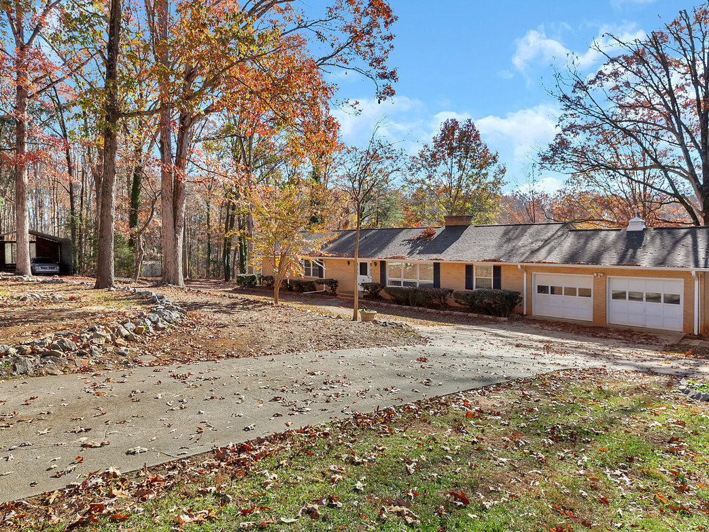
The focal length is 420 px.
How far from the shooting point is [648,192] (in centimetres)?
2686

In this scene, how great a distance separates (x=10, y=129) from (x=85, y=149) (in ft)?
24.9

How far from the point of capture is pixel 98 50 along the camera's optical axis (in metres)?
9.77

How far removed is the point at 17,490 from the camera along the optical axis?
10.2 feet

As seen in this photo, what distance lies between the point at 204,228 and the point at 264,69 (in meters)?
33.6

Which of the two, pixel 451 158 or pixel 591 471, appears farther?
pixel 451 158

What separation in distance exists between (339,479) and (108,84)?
411 inches

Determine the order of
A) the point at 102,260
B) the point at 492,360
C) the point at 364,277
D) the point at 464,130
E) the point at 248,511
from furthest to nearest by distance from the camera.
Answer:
1. the point at 464,130
2. the point at 364,277
3. the point at 102,260
4. the point at 492,360
5. the point at 248,511

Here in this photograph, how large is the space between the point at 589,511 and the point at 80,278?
22.1 metres

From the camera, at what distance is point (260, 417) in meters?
4.99

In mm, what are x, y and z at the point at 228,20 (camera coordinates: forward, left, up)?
(8700, 2652, 5123)

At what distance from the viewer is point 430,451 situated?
441 cm

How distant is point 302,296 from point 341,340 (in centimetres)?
1398

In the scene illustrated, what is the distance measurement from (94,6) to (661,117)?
77.3 ft

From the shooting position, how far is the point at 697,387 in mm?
7416

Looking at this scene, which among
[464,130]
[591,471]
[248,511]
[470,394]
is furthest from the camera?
[464,130]

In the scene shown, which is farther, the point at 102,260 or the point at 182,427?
the point at 102,260

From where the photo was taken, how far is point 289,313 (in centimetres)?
1344

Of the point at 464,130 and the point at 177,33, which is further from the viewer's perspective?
the point at 464,130

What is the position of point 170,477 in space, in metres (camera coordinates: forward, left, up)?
(3.52, 1.57, -1.79)

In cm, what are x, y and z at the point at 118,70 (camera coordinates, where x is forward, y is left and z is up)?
(1065, 616, 508)

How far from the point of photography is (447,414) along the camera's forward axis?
5.50 meters

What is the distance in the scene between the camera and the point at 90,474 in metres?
3.43
